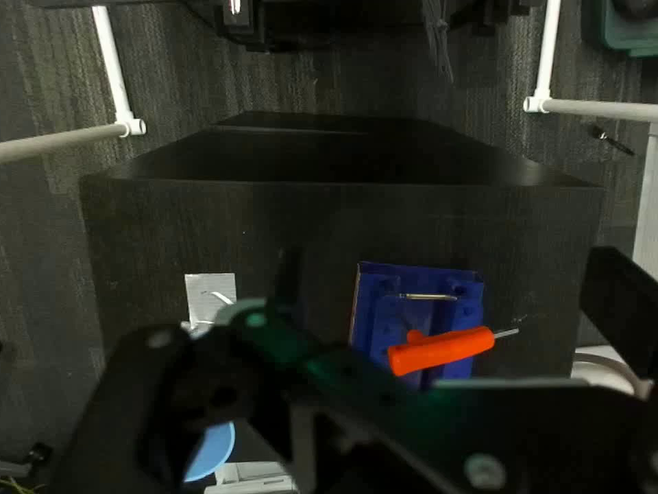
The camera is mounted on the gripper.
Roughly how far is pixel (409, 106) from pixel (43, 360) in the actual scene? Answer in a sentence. My estimate is 1.38 m.
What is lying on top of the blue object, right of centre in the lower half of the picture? An orange-handled tool with a metal shaft
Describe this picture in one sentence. A dark, blurry gripper reaches over a black surface holding a blue holder with an orange-handled tool on it, with a silvery square patch to the left and white pipes over a grey carpeted floor beyond.
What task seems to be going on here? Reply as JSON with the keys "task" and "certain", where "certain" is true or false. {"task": "handling a hand tool at a holder on a black surface", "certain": false}
